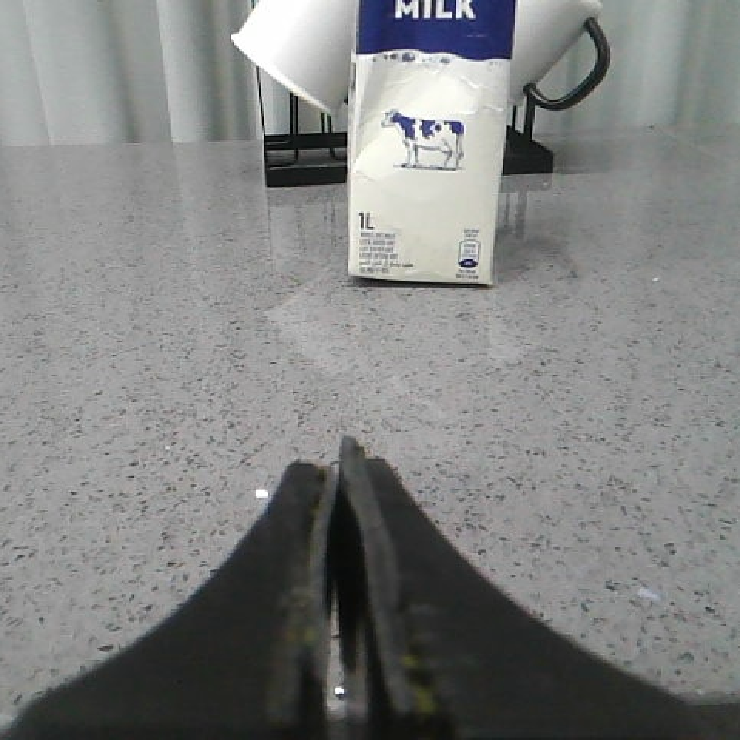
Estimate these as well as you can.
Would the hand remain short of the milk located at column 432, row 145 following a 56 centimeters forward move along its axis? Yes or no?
No.

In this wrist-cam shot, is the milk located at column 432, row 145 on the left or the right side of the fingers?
Right.

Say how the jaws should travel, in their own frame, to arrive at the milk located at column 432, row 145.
5.1 centimeters right / 3.2 centimeters up / 26.5 centimeters forward.

